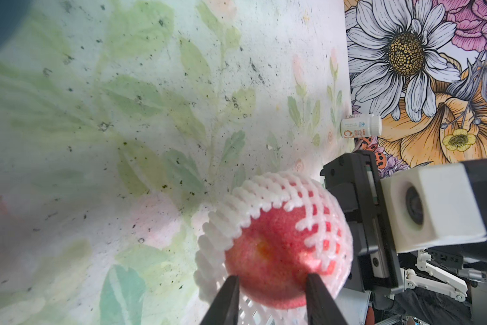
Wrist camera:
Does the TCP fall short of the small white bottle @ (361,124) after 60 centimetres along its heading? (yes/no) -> no
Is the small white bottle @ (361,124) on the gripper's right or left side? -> Going by the photo, right.
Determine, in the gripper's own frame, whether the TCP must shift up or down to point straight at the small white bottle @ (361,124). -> It's down in the gripper's frame.
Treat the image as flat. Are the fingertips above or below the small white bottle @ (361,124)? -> In the image, the fingertips are below the small white bottle @ (361,124).
